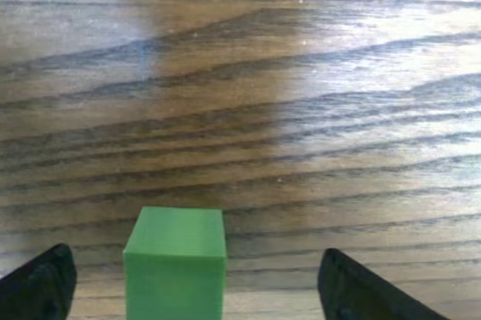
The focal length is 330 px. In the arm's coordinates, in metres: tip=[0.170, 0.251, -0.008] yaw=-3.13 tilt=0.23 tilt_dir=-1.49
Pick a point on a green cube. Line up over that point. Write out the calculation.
Green cube: at (175, 268)
Where the gripper would land: (196, 264)
Offset right in the image ~ -0.005 m
Offset up in the image ~ 0.010 m
Image right, in the arm's axes = (cos(yaw), sin(yaw)) = (cos(-3.13), sin(-3.13)) = (-1.000, -0.012)
Image up, in the arm's axes = (-sin(yaw), cos(yaw)) = (0.012, -1.000)
Move = offset right * image right + offset up * image up = -0.005 * (-1.000, -0.012) + 0.010 * (0.012, -1.000) = (0.005, -0.010) m
New position = tip + move = (0.170, 0.251) + (0.005, -0.010) = (0.175, 0.241) m
Length of the move = sqrt(0.005**2 + (-0.010)**2) = 0.011 m
Lined up before moving (within 0.02 m)? 0.011 < 0.02, so yes
